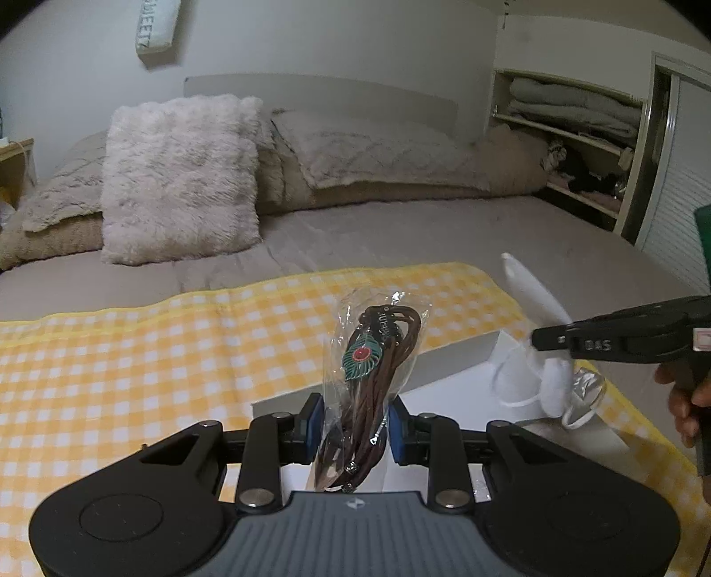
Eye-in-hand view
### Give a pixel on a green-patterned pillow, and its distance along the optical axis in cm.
Not in the image

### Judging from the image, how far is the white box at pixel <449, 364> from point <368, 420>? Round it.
Approx. 27 cm

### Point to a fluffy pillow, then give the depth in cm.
<178, 178>, 52 cm

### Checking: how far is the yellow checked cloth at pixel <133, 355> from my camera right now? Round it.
Approx. 36 cm

